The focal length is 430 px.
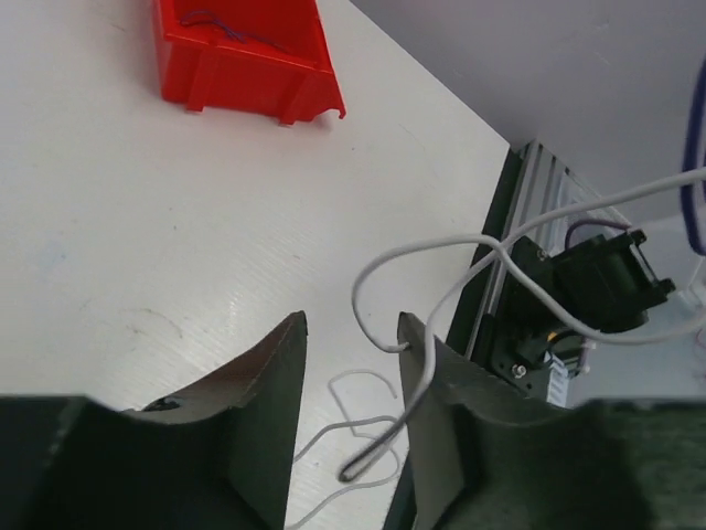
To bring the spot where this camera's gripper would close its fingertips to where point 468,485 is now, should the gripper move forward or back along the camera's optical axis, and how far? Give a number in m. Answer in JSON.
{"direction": "back", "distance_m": 0.091}

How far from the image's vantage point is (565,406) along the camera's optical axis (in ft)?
1.551

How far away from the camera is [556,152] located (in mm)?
671

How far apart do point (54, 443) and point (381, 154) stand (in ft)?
1.564

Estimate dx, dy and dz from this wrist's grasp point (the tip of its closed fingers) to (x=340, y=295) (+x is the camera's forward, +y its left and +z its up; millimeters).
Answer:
(236, 12, -4)

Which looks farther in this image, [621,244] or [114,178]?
[621,244]

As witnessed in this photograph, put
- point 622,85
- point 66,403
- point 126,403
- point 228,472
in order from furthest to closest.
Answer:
point 622,85
point 126,403
point 228,472
point 66,403

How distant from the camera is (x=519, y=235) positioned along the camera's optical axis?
0.527 m

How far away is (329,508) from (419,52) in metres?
0.599

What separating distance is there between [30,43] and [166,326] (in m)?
0.247

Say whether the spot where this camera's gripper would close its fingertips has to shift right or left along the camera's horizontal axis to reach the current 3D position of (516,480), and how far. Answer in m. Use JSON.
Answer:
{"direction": "right", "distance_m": 0.020}

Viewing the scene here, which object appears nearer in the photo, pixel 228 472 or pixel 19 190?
pixel 228 472

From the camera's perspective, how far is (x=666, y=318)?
2.139ft

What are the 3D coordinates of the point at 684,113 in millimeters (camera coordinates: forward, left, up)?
(565, -434, 209)

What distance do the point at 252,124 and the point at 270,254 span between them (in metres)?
0.135

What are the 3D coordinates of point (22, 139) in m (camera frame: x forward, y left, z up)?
(0.303, 0.236, 0.093)

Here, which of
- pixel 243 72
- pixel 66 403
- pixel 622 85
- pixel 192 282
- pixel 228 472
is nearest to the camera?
pixel 66 403

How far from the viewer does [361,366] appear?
37.0 cm

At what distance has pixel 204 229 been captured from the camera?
34.7 cm

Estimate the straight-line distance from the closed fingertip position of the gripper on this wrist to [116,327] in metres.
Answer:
0.213

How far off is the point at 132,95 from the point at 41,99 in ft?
0.213

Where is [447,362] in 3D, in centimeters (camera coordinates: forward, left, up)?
(9.7, -2.1, -2.0)

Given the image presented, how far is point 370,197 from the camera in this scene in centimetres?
45.0

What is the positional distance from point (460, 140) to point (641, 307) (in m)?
0.307

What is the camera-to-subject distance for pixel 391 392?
37.4 cm

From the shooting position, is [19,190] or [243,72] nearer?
[19,190]

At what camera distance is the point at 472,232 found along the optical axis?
0.510 metres
